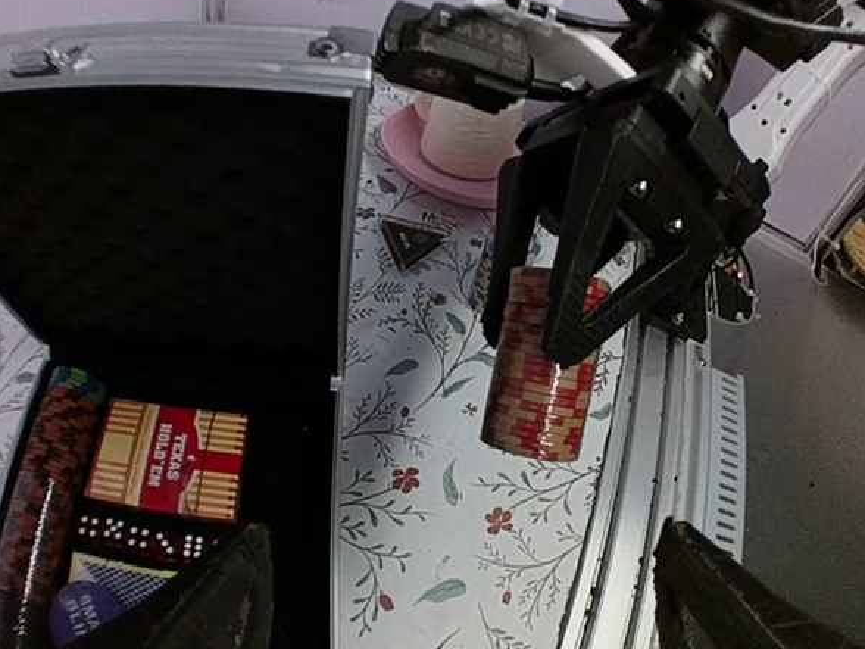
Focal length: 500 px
> From the camera's view, the red deck at (x=165, y=462) is not on which side of the cream cup at (x=470, y=134): left or right?
Right.
> Laying a cloth over one half of the frame, right or left, which half leaves the blue deck at (x=131, y=584) uncovered?
Right.
> If the robot collected items in top-down order as shown in the photo, which of the blue deck at (x=131, y=584) or the red deck at (x=165, y=462) would be collected earlier?
The red deck.
> Suppose the picture is rotated 180 degrees. Which side of the gripper would the blue deck at (x=131, y=584) then be on, right or left?
Right.
